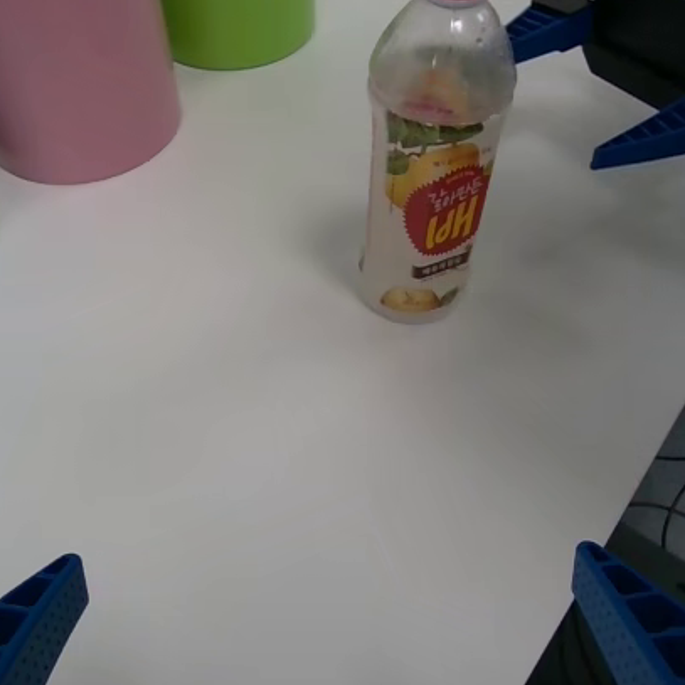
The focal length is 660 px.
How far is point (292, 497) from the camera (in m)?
0.34
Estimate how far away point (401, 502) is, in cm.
33.1
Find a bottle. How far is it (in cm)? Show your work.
Pixel: (440, 91)
Edge pixels: (372, 111), (504, 117)
Apparent size = √((504 - 372)² + (117 - 111)²) = 132 px
True size ≈ 5.9 cm
Depth = focal length × true size / apparent size = 660 × 5.9 / 132 = 29.5 cm
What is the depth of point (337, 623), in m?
0.30
